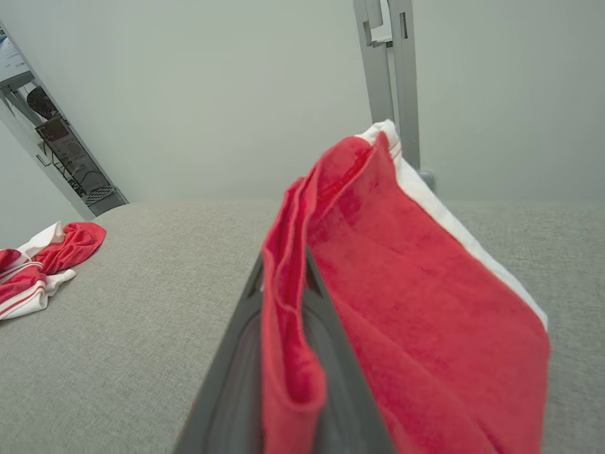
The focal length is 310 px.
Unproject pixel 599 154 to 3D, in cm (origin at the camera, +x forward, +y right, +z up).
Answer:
(47.0, 42.5, 10.4)

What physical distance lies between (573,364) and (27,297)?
1.698ft

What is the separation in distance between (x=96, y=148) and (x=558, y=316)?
3.857ft

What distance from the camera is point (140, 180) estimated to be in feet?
3.227

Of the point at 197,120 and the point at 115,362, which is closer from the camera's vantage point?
the point at 115,362

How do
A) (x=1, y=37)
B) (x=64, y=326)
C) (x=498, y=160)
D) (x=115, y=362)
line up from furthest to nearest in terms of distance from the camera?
(x=1, y=37)
(x=498, y=160)
(x=64, y=326)
(x=115, y=362)

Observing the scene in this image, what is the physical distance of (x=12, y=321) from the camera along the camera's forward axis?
0.355m

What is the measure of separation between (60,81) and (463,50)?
39.68 inches

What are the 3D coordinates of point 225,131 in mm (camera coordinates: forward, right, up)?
(714, -179, 223)

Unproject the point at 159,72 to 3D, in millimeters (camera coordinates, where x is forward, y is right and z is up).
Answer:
(672, -321, 351)

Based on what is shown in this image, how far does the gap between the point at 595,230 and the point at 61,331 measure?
0.492m

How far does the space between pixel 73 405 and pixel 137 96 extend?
0.734 metres

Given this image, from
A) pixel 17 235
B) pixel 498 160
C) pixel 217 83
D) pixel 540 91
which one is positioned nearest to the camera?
pixel 540 91

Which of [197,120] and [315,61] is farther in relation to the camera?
[197,120]

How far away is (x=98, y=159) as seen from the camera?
1.000m

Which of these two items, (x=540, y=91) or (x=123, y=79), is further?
(x=123, y=79)

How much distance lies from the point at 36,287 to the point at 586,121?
2.489 feet

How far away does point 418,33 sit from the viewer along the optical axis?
0.458m

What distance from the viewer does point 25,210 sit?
2.396 feet

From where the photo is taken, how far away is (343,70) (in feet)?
1.740

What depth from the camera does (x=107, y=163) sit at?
99.9 centimetres

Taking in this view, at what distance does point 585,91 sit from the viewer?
429mm

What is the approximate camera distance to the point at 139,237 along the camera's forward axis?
42.2cm
